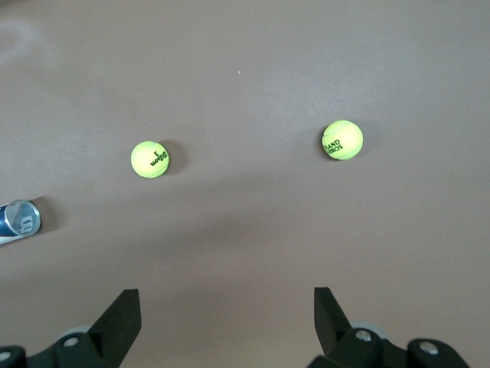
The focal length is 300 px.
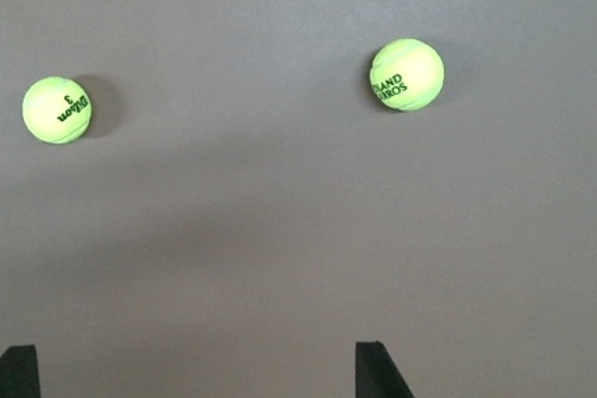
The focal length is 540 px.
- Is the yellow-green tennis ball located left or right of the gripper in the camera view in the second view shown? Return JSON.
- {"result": "right"}
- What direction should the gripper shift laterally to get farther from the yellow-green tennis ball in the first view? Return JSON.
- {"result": "left"}
